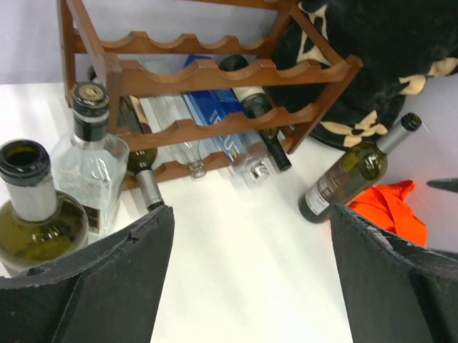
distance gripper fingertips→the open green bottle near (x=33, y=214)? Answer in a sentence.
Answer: The separation between the fingertips and the open green bottle near (x=33, y=214) measures 18.6 cm.
